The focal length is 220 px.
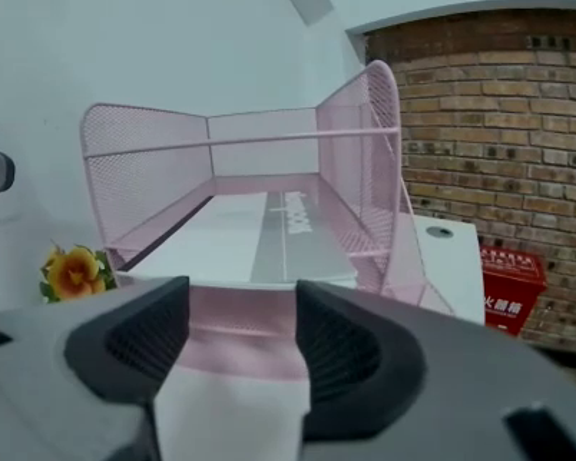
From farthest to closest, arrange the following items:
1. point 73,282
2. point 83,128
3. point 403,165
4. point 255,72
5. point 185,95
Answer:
point 403,165 > point 255,72 > point 185,95 > point 73,282 > point 83,128

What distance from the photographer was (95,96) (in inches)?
10.29

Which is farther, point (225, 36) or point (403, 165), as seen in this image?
point (403, 165)

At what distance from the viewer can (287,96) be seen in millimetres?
671

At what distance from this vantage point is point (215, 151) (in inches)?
15.68

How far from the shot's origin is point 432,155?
2.558 feet

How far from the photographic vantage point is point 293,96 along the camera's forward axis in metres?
0.695

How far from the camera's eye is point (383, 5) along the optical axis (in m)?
0.498

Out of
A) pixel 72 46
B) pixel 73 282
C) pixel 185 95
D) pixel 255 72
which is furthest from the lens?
pixel 255 72

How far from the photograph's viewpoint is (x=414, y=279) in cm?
23.9

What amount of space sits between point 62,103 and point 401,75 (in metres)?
1.106

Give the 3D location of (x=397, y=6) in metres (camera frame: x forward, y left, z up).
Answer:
(0.479, -0.434, 0.734)

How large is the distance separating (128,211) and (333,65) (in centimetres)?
86.2

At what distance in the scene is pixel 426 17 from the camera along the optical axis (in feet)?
1.655

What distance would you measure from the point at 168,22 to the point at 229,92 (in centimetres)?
24.7

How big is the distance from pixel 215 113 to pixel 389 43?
807mm

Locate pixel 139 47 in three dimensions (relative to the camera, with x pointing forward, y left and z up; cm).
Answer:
(28.5, 31.0, 38.0)

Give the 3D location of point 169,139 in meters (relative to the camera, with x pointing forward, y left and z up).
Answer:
(0.246, 0.159, 0.119)

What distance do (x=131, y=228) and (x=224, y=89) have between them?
0.485 metres

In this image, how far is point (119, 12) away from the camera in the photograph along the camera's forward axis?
21.5cm

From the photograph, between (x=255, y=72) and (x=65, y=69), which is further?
(x=255, y=72)

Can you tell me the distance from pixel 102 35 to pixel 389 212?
1.863 ft

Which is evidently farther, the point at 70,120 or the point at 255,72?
the point at 255,72
